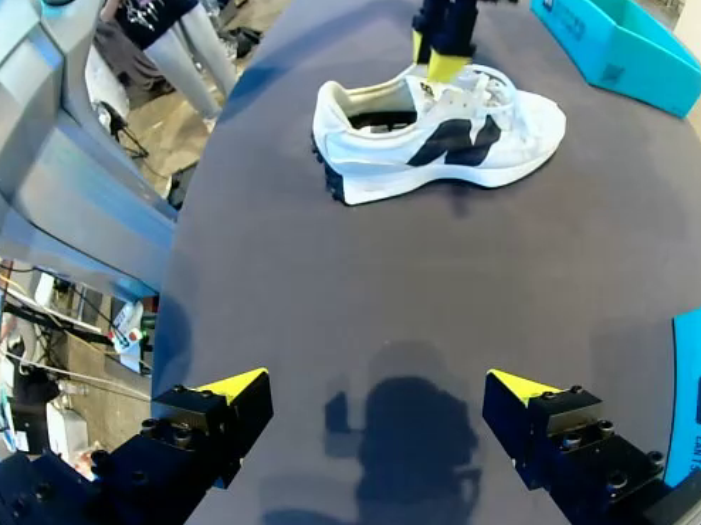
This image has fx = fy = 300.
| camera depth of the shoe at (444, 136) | 0.238 m |
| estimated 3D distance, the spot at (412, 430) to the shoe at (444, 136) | 0.263 m |
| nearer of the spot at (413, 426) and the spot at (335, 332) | the spot at (413, 426) |
